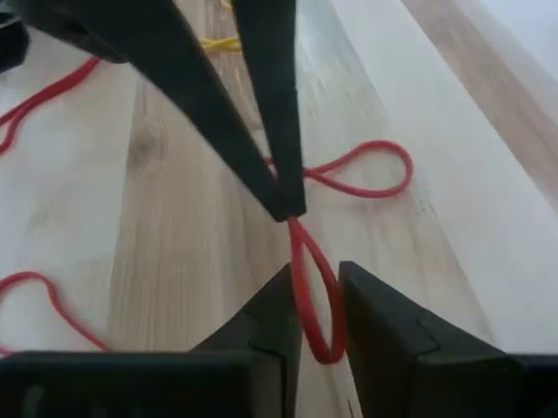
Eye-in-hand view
* **real distance the point at column 519, row 122 to the point at column 150, row 110:** 19 centimetres.
* **real distance the point at column 200, row 30 to the point at column 27, row 257:** 18 centimetres.
* **real distance the point at column 484, row 187 to the point at column 154, row 139:** 16 centimetres.
* **closer: the point at column 143, row 94 or the point at column 27, row 257:** The point at column 27, row 257.
* **camera distance the point at column 200, row 30 minus the point at column 150, row 110:** 5 centimetres.
* **range to the point at column 519, row 122:** 17 centimetres.
* **distance from camera to the point at column 484, row 187:** 15 centimetres.
* **depth reading for the point at column 154, row 139:** 20 centimetres.
